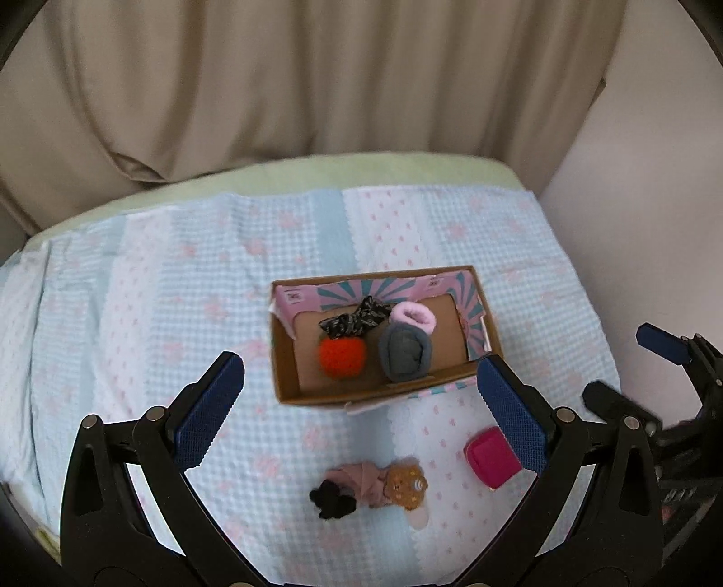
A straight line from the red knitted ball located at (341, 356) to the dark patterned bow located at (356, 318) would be 6.4 cm long.
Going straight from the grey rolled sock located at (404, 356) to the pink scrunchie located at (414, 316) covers 8.5 cm.
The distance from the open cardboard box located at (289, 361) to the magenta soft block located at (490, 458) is 35.3 cm.
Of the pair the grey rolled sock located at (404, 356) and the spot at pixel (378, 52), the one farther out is the spot at pixel (378, 52).
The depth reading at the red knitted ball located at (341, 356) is 39.1 cm.
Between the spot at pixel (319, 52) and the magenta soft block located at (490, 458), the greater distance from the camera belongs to the spot at pixel (319, 52).
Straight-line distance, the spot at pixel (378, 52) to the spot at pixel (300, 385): 70.9 cm.
